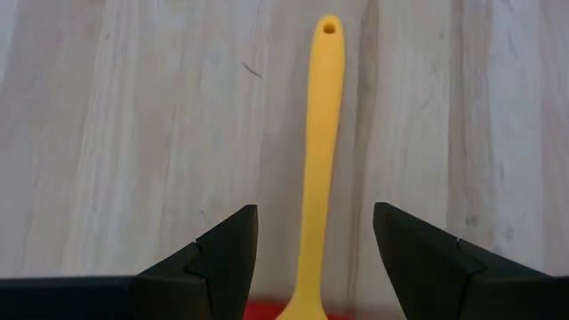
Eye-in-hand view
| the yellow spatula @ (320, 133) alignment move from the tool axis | 6 millimetres right, 22 millimetres up. |
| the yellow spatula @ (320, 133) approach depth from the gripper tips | 36 millimetres. |
